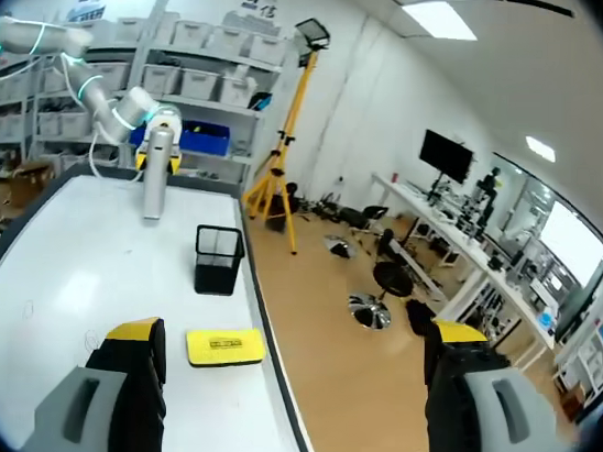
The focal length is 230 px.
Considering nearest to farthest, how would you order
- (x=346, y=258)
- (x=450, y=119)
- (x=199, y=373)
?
(x=199, y=373) → (x=346, y=258) → (x=450, y=119)

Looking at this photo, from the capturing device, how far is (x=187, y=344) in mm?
255

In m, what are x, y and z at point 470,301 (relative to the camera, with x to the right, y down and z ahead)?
(1.275, 0.574, 1.339)

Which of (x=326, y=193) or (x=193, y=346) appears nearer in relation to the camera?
(x=193, y=346)

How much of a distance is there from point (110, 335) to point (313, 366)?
1.270 metres

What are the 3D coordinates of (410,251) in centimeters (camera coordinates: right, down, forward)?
(147.0, 34.1, 285.8)

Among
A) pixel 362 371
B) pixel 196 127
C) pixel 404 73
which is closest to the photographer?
pixel 362 371

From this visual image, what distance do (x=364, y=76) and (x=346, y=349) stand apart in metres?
2.743

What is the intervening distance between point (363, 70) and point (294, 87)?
0.908m

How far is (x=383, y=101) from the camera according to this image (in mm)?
2506

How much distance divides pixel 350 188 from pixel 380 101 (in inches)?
48.72

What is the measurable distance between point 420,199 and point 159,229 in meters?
2.239

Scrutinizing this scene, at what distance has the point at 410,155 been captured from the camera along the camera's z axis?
3113mm

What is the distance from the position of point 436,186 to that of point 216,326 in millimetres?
2825

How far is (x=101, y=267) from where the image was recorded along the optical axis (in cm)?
30.3

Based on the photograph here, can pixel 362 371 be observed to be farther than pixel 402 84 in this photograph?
No

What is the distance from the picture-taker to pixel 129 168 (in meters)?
0.596

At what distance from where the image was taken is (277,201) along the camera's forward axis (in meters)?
2.219

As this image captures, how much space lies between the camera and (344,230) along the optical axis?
267.9 cm

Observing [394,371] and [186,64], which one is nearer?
[394,371]

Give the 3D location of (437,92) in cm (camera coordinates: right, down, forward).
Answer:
(210.3, -202.6, 267.6)

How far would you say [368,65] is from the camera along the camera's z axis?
2.182m

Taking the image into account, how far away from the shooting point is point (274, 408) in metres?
0.240
